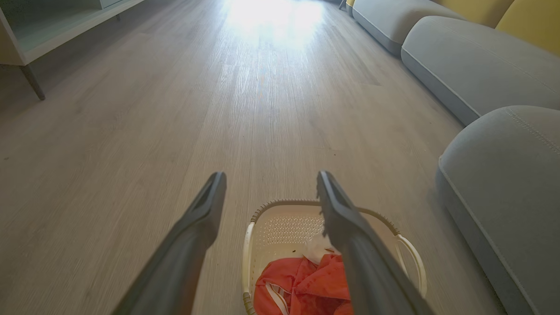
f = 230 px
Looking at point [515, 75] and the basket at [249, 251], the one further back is point [515, 75].
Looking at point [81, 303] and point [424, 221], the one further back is point [424, 221].
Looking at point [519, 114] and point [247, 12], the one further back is point [247, 12].
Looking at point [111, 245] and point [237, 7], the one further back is point [237, 7].
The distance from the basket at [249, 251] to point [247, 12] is 2252 mm.
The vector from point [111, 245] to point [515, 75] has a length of 1452 mm.
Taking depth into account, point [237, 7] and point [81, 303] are 2444 mm apart.
